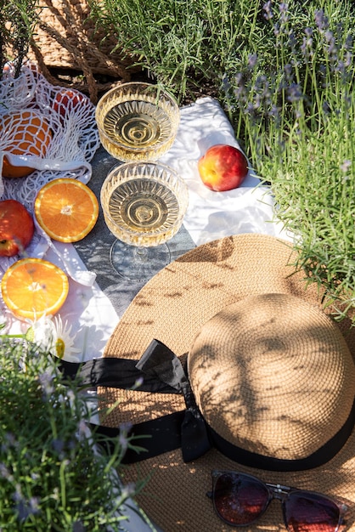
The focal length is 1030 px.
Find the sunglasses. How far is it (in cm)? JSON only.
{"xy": [260, 495], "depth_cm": 103.9}
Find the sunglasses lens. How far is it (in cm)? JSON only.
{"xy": [239, 498], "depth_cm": 103.6}
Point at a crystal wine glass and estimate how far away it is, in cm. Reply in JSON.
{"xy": [143, 216], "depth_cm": 119.6}
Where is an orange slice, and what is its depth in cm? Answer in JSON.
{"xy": [66, 209], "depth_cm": 122.9}
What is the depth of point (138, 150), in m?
1.212
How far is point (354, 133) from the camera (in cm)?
110.8
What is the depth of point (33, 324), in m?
1.139
